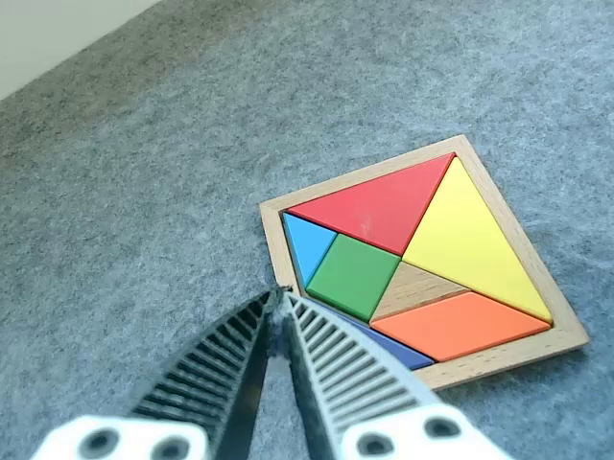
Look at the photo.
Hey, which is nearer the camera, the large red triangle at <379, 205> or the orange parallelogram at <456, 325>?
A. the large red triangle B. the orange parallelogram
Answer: B
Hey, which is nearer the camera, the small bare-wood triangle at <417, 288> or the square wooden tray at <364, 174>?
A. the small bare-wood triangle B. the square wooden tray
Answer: A
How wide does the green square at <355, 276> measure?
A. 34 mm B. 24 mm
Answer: A
